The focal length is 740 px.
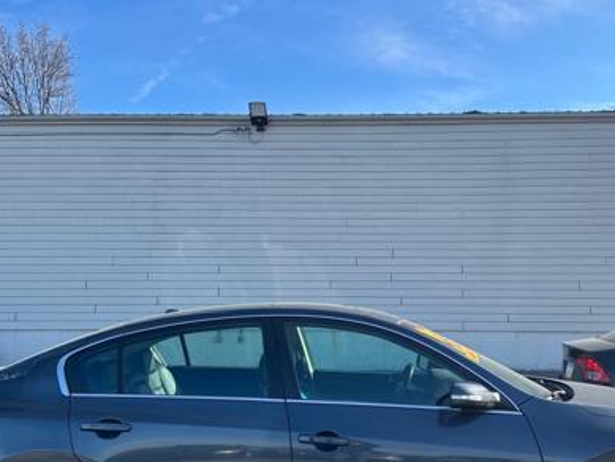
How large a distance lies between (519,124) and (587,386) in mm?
9797

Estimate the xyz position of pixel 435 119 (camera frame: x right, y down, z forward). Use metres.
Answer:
(2.32, -2.01, 13.53)

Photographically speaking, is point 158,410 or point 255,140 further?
point 255,140

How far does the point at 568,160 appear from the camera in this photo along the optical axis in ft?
43.7

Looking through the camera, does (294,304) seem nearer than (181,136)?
Yes

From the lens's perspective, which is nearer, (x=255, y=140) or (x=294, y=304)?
(x=294, y=304)

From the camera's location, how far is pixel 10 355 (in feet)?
44.2

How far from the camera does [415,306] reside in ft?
43.4

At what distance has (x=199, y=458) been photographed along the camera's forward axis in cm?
362

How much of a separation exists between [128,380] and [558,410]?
2217mm

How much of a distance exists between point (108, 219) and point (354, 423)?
10868 mm

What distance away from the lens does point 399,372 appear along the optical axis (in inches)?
151

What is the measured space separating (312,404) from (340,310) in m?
0.57

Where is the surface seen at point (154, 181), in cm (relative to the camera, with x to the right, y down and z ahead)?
(-281, -90, 1376)

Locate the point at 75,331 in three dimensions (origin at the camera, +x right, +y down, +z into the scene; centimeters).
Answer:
(-425, 184, 1355)

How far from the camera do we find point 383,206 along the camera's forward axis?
1345 centimetres

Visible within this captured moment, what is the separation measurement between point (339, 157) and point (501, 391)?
33.4 feet

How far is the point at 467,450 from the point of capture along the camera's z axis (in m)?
3.56

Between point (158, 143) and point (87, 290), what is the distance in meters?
2.99

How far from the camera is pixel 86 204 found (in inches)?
541

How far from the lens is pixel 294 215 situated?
13568mm
